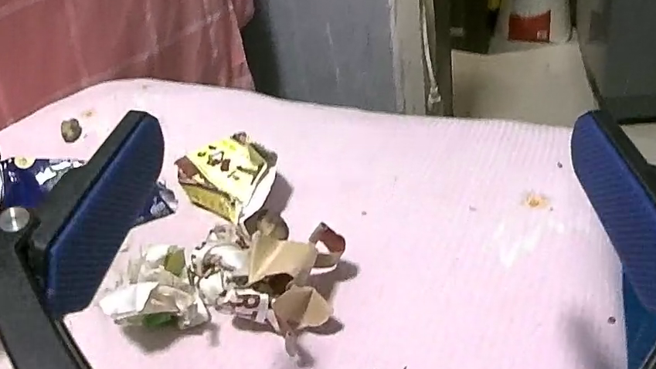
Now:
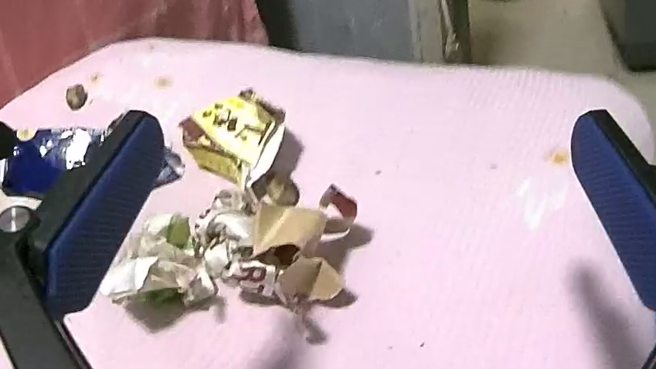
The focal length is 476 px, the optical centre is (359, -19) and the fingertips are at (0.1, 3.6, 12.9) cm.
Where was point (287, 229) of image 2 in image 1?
[281, 259]
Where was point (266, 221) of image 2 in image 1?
[262, 252]
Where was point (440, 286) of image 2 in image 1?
[423, 316]
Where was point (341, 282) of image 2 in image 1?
[330, 311]
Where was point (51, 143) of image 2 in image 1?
[48, 173]
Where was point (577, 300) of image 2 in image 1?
[555, 332]
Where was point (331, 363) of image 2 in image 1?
out of view
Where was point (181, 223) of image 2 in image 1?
[178, 254]
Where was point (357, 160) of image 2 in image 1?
[344, 202]
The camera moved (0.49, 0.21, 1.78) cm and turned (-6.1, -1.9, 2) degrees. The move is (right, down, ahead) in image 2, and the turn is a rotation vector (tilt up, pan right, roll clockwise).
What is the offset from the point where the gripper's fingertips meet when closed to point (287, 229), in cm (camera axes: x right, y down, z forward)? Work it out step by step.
In image 1: (281, 259)
Lens distortion: too large to triangulate
Depth by eye: about 15.4 cm
Right of the camera: about -2.6 cm
Down from the camera: about 9.0 cm
Offset = (right, down, depth) - fingertips = (-2.6, 9.0, 15.4) - (0.1, 3.6, 12.9) = (-2.7, 5.4, 2.5) cm
Between the fingers? no
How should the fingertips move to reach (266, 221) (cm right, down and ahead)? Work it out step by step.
In image 1: (262, 252)
Lens distortion: too large to triangulate
Depth by eye: about 15.9 cm
Right of the camera: about -3.5 cm
Down from the camera: about 9.0 cm
Offset = (right, down, depth) - fingertips = (-3.5, 9.0, 15.9) - (0.1, 3.6, 12.9) = (-3.6, 5.4, 3.0) cm
Between the fingers? no
